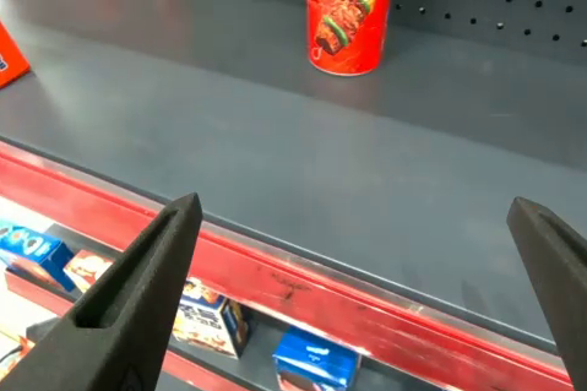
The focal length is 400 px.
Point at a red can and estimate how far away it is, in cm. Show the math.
Position in the image: (346, 25)
Endpoints: (308, 37), (384, 37)
Span in pixels = 384 - 308 = 76 px
Actual span: about 6.7 cm
Depth = focal length * actual span / span in pixels = 400 * 6.7 / 76 = 35.3 cm
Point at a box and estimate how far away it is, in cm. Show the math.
Position in the image: (319, 365)
Endpoints: (275, 354), (351, 385)
Span in pixels = sqrt((351 - 275)^2 + (385 - 354)^2) = 82 px
Actual span: about 9.6 cm
Depth = focal length * actual span / span in pixels = 400 * 9.6 / 82 = 46.8 cm
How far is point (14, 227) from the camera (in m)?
0.63
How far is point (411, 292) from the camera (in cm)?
24.1
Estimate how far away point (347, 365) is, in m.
0.47
